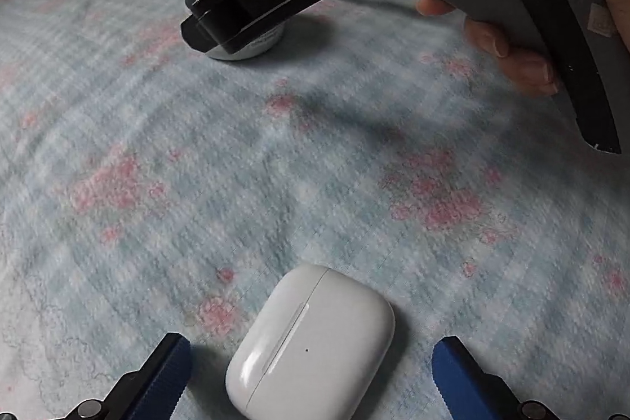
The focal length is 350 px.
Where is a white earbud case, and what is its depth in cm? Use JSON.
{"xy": [311, 354], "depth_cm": 12.0}
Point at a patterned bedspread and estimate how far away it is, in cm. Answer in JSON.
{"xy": [145, 195], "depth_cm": 16.3}
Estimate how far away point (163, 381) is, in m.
0.099
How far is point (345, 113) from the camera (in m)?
0.192
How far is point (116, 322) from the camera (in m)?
0.139
